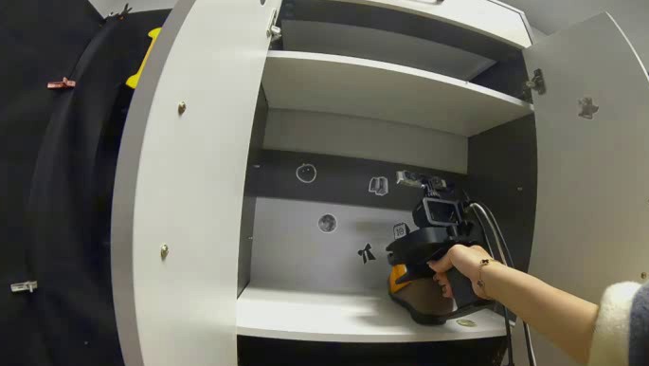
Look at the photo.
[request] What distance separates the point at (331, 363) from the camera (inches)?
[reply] 21.6
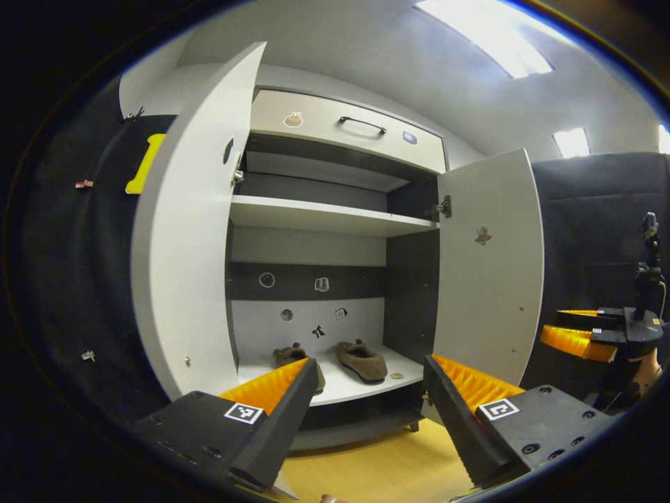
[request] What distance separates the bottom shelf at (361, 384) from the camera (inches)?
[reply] 18.0
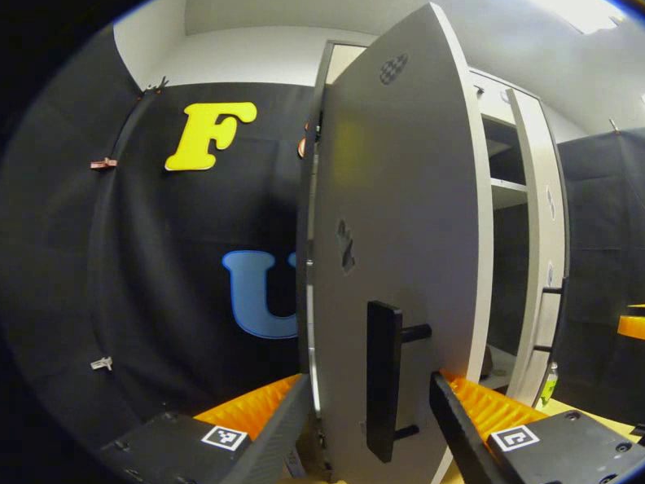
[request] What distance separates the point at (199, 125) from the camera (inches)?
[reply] 31.3
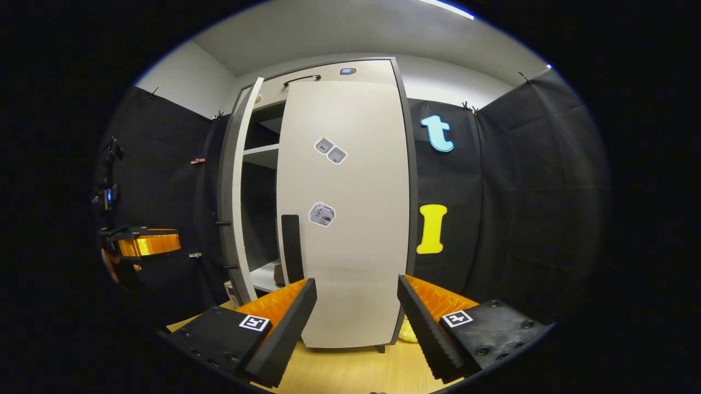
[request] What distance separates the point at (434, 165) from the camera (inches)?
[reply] 35.8
